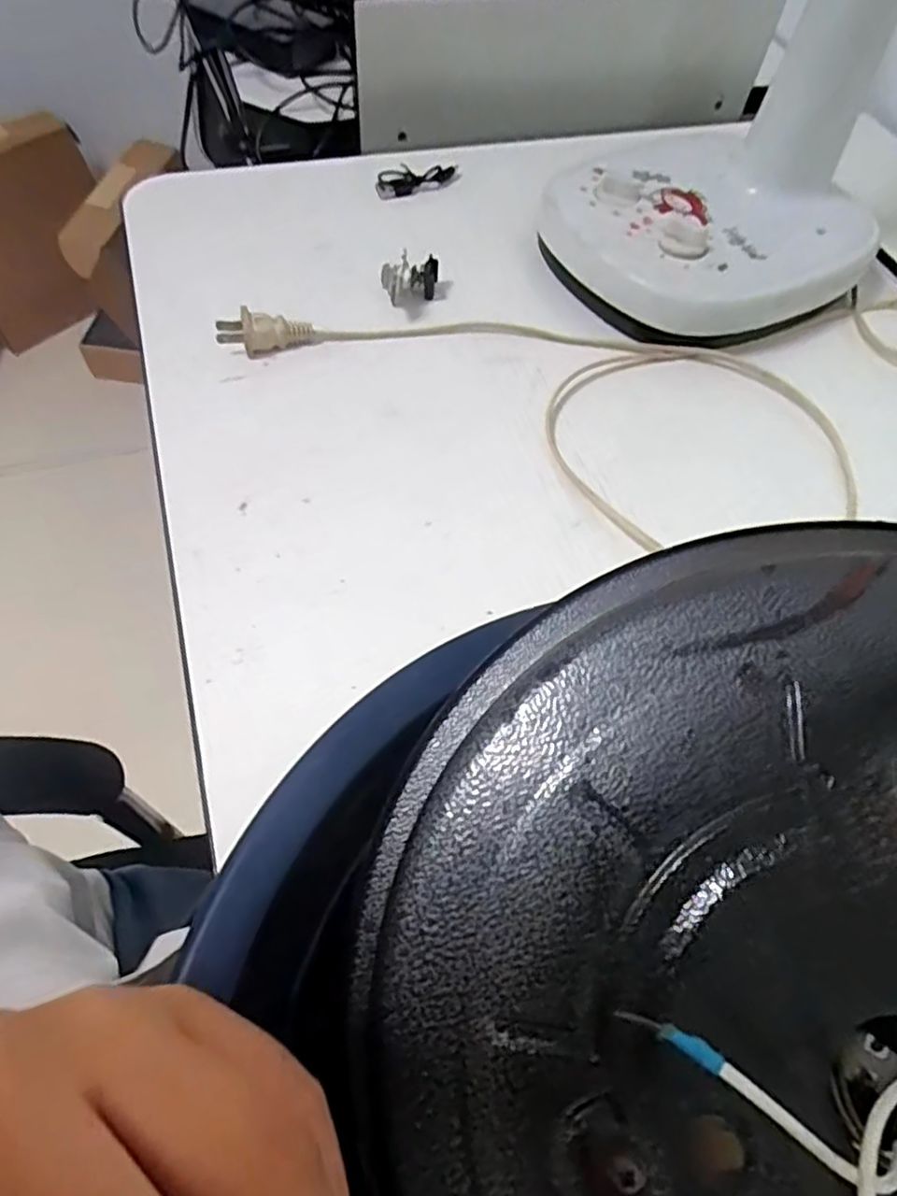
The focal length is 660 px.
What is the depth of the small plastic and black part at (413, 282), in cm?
44.1
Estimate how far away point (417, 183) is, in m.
0.518
